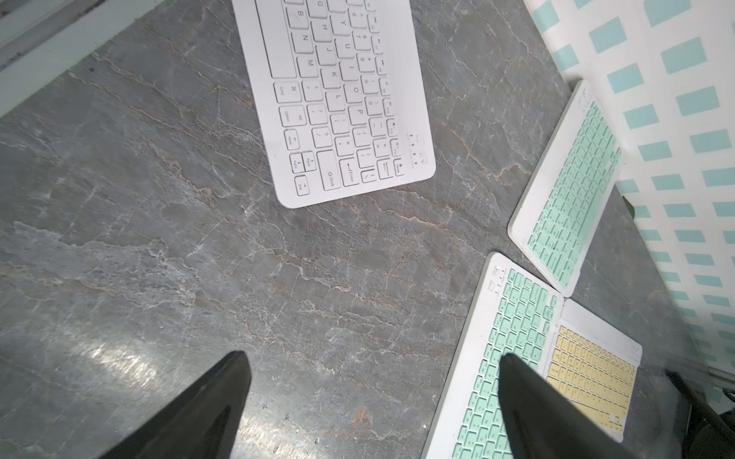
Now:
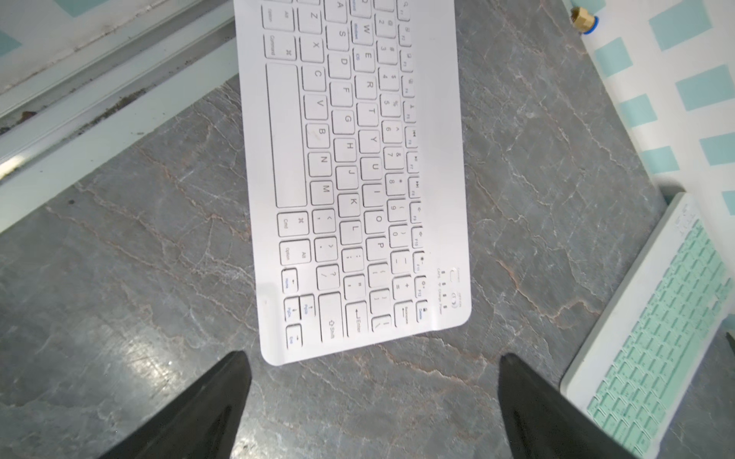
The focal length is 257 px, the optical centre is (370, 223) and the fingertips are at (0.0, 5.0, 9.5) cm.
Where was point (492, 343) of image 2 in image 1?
[454, 196]
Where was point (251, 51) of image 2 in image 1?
out of view
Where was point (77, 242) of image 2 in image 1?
[103, 105]
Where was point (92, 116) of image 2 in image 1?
out of view
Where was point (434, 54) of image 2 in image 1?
out of view
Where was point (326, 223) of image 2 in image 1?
[315, 92]
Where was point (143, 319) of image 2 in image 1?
[174, 173]
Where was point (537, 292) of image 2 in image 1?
[483, 157]
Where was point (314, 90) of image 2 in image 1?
out of view
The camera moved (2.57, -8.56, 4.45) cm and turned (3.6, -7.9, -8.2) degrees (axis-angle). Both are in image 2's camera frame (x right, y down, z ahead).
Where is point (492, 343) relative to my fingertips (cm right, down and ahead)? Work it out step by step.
In image 1: (454, 196)
Lens distortion: small, but non-square pixels can throw off triangulation
Estimated depth ≈ 20.8 cm
Right of the camera ≈ 9.8 cm
Down from the camera ≈ 9.1 cm
From the fingertips = (right, down, depth) − fingertips = (9.8, 9.1, 20.8) − (0.0, 5.0, 9.5) = (9.8, 4.1, 11.3) cm
Between the fingers? no
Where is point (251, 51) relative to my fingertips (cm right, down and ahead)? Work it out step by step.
In image 1: out of view, so can't triangulate
Estimated depth ≈ 15.2 cm
Right of the camera ≈ -7.0 cm
Down from the camera ≈ -9.5 cm
From the fingertips = (right, down, depth) − fingertips = (-7.0, -9.5, 15.2) − (0.0, 5.0, 9.5) = (-7.0, -14.5, 5.7) cm
Between the fingers? no
